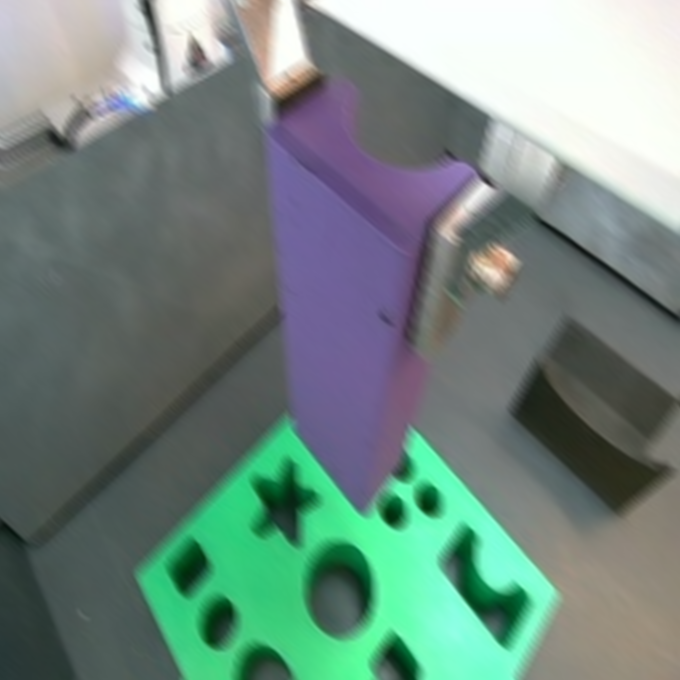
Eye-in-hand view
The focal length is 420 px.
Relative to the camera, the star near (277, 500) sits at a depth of 36.2 cm.
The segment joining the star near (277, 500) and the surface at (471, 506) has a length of 16.2 cm.
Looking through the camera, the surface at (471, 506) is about 33.3 cm away.
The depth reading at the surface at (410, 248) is 10.8 cm.
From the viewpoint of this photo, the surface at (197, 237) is 42.0 cm away.
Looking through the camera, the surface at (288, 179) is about 13.4 cm away.
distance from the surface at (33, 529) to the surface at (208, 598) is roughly 17.7 cm
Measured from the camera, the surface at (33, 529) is 35.3 cm away.
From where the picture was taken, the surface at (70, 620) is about 33.4 cm away.
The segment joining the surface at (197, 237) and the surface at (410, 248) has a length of 35.4 cm.
